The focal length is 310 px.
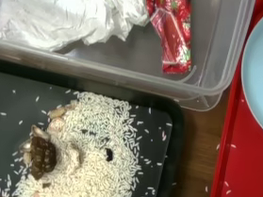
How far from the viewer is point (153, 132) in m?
0.343

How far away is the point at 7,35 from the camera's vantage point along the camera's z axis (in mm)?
345

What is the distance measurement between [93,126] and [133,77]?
72 millimetres

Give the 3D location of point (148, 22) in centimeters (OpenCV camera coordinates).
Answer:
(2.0, -8.4, 34.3)

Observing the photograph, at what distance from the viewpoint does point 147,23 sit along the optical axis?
35.6 centimetres

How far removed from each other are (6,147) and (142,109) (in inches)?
6.14

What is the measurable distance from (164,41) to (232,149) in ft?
0.467

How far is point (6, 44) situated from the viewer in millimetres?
316

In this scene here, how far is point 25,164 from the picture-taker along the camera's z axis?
34.6 centimetres

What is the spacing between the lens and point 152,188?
33.5 cm

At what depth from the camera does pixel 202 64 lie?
1.135 ft

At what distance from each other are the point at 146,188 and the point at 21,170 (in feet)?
0.456

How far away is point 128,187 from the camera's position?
336 mm

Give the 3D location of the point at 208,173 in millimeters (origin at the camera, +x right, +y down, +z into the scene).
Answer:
(88, 86, 336)
